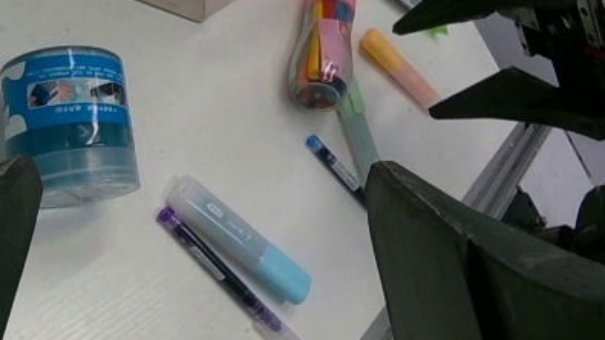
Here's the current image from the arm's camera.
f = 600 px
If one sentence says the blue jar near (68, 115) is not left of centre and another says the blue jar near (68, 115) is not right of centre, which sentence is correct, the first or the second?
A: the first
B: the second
B: the second

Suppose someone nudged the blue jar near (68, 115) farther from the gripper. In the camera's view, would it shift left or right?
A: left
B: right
A: left

